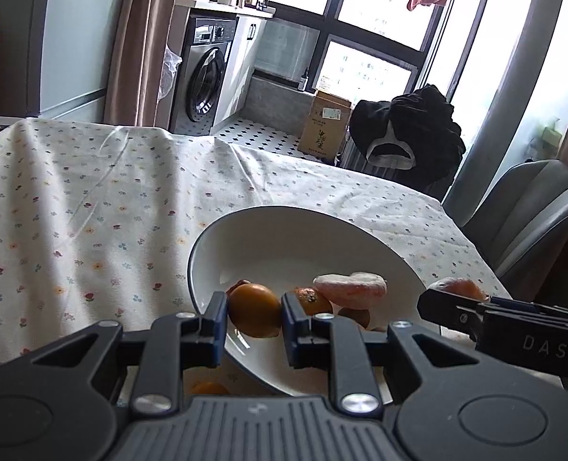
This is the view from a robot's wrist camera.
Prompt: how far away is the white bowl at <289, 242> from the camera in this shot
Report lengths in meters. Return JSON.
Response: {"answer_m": 0.325}

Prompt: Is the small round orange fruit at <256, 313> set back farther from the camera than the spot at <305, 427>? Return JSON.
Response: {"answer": true}

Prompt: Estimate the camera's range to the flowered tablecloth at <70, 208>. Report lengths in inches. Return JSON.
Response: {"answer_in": 11.4}

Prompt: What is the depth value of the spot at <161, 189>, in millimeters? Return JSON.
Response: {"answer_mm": 358}

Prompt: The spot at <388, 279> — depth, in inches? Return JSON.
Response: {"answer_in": 12.4}

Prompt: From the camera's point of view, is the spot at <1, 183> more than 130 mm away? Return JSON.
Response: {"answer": true}

